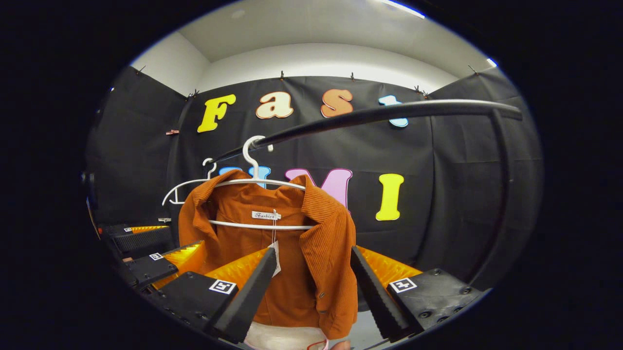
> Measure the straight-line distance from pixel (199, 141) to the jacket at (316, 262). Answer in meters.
1.034 m
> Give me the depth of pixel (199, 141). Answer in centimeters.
79.4 cm
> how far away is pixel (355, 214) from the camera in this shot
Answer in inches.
30.5 in
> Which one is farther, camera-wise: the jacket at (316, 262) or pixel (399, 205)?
pixel (399, 205)
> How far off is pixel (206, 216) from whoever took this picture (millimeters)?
223 mm
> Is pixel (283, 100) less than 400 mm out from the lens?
no
